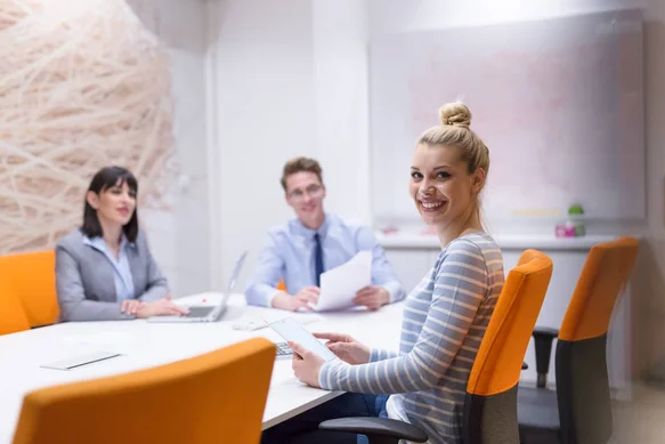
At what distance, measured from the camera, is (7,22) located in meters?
3.82

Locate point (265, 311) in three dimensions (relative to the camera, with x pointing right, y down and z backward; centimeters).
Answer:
(-26, 35, -292)

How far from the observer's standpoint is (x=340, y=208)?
15.9 feet

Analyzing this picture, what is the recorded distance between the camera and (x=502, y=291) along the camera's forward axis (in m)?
1.69

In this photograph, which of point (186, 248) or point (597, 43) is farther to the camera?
point (186, 248)

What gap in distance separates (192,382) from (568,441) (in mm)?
1476

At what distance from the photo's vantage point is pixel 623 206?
2321 mm

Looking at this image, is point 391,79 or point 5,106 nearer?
point 5,106

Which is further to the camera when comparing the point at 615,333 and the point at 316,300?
the point at 316,300

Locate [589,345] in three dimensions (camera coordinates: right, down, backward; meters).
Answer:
(0.78, 0.37, -2.26)

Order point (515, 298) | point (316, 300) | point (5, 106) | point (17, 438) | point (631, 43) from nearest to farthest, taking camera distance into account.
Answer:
1. point (17, 438)
2. point (515, 298)
3. point (631, 43)
4. point (316, 300)
5. point (5, 106)

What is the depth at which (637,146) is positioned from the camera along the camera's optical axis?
2386 mm

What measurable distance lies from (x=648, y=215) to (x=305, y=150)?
2.98 m

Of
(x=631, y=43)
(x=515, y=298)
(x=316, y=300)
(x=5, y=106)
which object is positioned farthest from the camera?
(x=5, y=106)

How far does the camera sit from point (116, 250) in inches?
127

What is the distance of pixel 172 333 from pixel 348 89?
2.64 m

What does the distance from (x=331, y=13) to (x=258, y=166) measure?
1.14 m

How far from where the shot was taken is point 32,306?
3.24 meters

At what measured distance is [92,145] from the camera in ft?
14.2

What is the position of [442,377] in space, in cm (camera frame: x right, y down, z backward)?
(26, 37, -178)

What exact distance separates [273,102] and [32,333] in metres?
2.83

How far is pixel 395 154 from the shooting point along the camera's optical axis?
4.65 m

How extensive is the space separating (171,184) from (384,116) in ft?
4.91
